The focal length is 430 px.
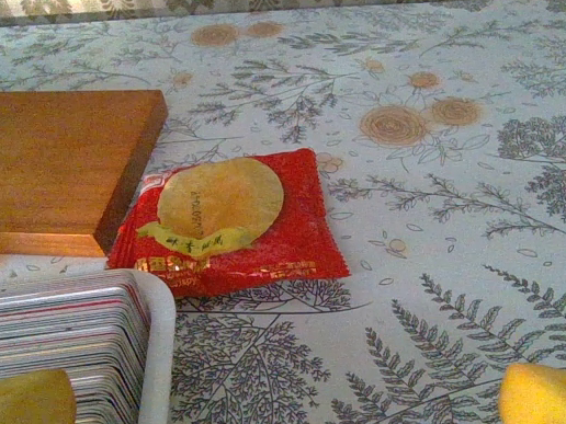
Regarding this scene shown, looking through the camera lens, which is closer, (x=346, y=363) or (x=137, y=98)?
(x=346, y=363)

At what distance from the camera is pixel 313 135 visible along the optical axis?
26.3 cm

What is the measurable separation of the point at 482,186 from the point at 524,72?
12.3 centimetres

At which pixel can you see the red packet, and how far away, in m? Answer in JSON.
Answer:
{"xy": [224, 221], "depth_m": 0.194}

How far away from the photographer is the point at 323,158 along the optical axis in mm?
248

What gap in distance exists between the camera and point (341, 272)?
0.178 m

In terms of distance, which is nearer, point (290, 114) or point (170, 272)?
point (170, 272)

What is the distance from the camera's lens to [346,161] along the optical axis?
0.803 ft

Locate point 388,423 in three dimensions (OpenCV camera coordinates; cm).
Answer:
(3.8, 7.6, 15.1)

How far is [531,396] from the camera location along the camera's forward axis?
0.082m

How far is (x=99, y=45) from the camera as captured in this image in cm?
35.9

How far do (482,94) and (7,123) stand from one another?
30.0cm

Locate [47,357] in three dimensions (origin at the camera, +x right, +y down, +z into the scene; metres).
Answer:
(-0.065, 0.040, 0.116)

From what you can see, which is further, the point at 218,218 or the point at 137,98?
the point at 137,98

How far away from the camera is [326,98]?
28.8 cm

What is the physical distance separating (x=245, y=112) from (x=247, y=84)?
32 mm

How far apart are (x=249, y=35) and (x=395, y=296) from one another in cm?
25.9

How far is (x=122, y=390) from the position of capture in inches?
4.55
